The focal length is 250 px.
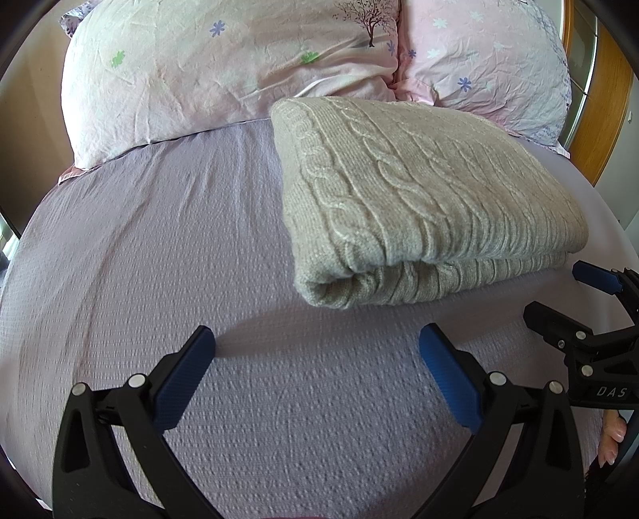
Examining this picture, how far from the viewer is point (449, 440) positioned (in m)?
0.077

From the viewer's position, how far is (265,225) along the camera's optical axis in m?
0.151

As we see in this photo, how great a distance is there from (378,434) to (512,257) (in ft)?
0.378

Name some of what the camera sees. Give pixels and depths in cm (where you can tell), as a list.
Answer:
- beige cable-knit sweater [419,191]
- lilac bed sheet [159,259]: 13.3 cm

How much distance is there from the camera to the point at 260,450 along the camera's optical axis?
0.077 m

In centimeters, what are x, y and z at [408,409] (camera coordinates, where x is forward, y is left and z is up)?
(8.8, -3.9, -6.5)

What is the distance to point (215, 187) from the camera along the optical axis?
0.176 m

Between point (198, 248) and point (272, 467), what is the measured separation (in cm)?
12.7

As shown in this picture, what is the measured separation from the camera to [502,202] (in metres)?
0.097

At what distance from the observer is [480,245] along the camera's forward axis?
9.2 centimetres

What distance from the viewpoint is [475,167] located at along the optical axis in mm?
110

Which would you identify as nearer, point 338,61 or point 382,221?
point 382,221

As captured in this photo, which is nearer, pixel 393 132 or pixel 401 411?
pixel 401 411

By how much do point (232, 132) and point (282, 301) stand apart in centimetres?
21.5

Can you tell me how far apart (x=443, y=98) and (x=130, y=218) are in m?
0.424

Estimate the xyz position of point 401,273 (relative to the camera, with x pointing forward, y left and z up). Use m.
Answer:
(0.103, -0.036, -0.005)

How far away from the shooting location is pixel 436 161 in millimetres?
106

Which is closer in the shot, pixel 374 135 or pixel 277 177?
pixel 374 135
